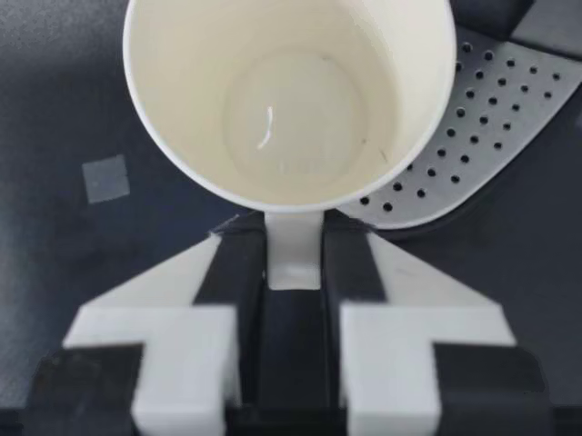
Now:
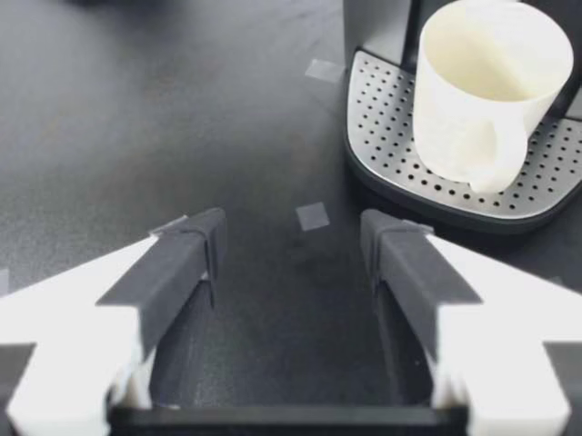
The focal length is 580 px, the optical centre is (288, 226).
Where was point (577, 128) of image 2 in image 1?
[525, 63]
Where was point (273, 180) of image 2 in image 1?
[51, 113]
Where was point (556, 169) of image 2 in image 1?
[475, 138]
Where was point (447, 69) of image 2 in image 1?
out of view
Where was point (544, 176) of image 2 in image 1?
[450, 153]
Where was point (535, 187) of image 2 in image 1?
[433, 170]
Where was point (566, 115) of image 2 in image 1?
[510, 38]
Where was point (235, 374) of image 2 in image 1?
out of view
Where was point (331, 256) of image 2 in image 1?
[125, 249]
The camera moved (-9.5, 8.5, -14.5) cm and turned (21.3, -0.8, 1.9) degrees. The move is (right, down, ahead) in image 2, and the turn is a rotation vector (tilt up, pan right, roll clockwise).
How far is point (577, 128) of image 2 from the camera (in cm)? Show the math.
Match in image 1: (525, 63)
Lens distortion: small
Corrected for the turn = (525, 63) rotated by (-21.3, 0.8, -1.9) degrees = (524, 275)
Shift in y = 275 - 128 = 147 px
Pixels from centre = 275 - 226 = 49 px
Depth = (focal length · move down - pixels from centre · move ahead) / shift = (580 · 8.5 - 49 · (-14.5)) / 147 = (4930 - (-710.5)) / 147 = 5640.5 / 147 = 38.4 cm
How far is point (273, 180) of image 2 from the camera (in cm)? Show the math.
Match in image 1: (51, 113)
Lens distortion: small
Corrected for the turn = (51, 113) rotated by (-21.3, 0.8, -1.9) degrees = (60, 339)
Shift in x = 60 - 273 = -213 px
Pixels from centre = 60 - 288 = -228 px
Depth = (focal length · move right - pixels from centre · move ahead) / shift = (580 · (-9.5) - (-228) · (-14.5)) / (-213) = (-5510 - 3306) / (-213) = -8816 / (-213) = 41.4 cm
